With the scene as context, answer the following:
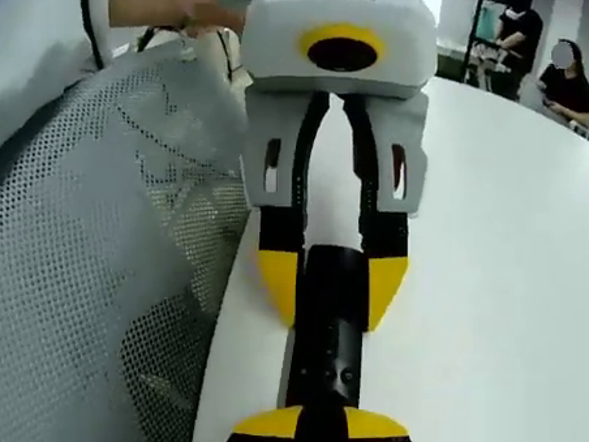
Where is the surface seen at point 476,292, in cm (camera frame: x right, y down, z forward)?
(13.5, 4.8, 16.7)

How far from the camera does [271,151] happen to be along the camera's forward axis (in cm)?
14.9

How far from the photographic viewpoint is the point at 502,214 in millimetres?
225

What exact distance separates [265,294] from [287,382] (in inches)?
2.42

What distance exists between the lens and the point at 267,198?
148mm

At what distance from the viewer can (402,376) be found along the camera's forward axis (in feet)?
0.437

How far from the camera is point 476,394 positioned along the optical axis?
116mm

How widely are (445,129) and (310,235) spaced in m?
0.292

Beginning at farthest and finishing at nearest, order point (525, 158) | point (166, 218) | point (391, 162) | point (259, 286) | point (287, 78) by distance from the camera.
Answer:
1. point (525, 158)
2. point (166, 218)
3. point (259, 286)
4. point (391, 162)
5. point (287, 78)

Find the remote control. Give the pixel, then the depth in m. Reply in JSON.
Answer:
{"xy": [330, 343], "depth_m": 0.140}

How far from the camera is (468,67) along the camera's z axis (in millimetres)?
1423

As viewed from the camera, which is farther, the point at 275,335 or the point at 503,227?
the point at 503,227

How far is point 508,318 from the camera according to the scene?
5.85 inches

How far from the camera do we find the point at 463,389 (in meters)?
0.121

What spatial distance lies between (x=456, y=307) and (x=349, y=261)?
0.084 meters

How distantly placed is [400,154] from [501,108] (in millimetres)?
598

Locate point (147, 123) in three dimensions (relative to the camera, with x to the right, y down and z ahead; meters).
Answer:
(-0.119, -0.085, 0.193)
